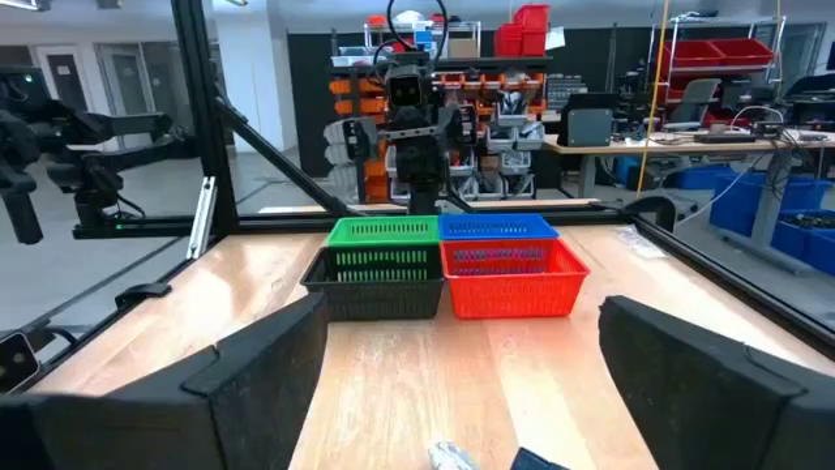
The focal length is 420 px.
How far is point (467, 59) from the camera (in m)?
2.21
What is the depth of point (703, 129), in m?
2.74
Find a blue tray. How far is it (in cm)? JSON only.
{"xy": [467, 226], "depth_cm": 60.7}
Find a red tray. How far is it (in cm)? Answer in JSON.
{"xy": [514, 278], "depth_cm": 42.9}
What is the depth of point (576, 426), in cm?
31.2
